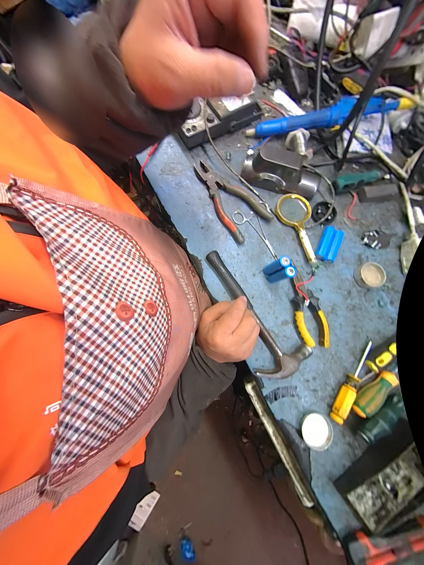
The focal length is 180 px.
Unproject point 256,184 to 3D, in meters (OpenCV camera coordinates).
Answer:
(0.095, -0.208, 0.386)

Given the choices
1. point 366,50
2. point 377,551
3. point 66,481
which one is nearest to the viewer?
point 66,481

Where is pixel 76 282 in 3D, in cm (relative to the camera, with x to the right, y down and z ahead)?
(-9.4, 0.0, 12.5)

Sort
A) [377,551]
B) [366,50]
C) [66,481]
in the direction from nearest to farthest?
[66,481]
[377,551]
[366,50]

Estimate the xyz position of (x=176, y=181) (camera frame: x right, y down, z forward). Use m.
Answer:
(-0.075, -0.215, 0.386)

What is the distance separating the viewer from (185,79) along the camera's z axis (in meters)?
0.14

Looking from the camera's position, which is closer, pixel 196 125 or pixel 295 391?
pixel 295 391

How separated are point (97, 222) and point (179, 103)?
139 mm

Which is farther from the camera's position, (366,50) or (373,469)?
(366,50)

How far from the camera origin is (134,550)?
2.747ft

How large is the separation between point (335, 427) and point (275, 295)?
0.24 metres

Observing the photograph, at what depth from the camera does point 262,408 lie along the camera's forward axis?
33.6 centimetres

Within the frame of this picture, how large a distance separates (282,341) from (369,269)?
0.713 ft

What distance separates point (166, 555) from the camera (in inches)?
36.16

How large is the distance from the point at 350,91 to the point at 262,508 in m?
1.75

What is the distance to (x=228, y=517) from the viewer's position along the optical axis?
0.97 m

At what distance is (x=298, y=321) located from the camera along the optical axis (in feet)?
1.06

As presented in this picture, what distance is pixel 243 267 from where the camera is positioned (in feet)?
1.16

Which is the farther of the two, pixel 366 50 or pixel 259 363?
pixel 366 50

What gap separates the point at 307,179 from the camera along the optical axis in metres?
0.37

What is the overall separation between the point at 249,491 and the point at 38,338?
4.842ft

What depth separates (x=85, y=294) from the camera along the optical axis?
0.411 feet

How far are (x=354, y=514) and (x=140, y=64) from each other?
62.5 centimetres
